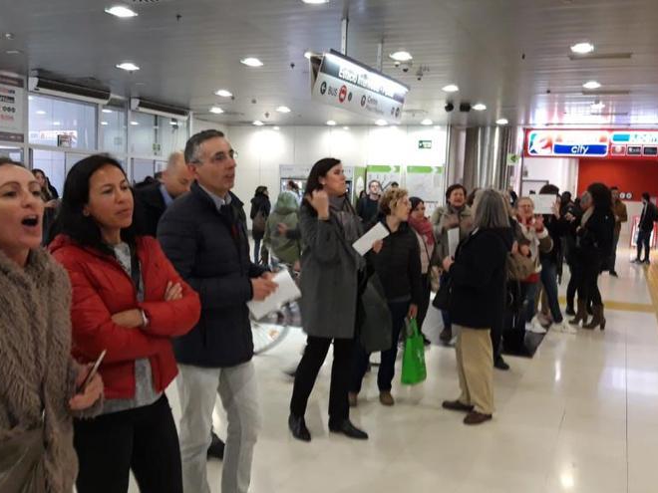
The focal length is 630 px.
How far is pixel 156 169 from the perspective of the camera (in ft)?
51.3

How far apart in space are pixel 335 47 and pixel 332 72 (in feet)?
7.65

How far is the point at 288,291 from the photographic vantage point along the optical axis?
2.68 metres

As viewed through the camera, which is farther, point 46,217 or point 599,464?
point 46,217

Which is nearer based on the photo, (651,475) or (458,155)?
(651,475)

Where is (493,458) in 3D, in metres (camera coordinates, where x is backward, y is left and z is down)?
(-3.61, -0.95, 1.22)

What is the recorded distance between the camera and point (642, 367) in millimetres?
5653

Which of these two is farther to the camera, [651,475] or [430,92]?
[430,92]

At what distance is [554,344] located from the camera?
6.36 meters

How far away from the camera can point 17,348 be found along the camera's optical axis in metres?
1.43

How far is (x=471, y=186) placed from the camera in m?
16.8

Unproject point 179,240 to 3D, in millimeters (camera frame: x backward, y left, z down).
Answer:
(-2335, 551, -22)

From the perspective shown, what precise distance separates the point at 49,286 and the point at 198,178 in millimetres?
1008

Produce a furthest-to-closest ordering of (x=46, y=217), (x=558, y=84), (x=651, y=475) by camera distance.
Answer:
(x=558, y=84) > (x=46, y=217) > (x=651, y=475)

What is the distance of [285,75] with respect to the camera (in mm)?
10374

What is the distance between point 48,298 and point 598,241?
6421 mm

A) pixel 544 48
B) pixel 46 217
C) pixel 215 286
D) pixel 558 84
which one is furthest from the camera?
pixel 558 84

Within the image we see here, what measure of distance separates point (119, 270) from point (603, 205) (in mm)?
6184

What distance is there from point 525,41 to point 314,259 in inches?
207

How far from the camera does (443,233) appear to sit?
19.6 feet

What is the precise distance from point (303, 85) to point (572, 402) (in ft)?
26.9

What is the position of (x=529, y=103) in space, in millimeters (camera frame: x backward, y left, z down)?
(-12159, -3889, -2780)

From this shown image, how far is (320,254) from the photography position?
3469 millimetres
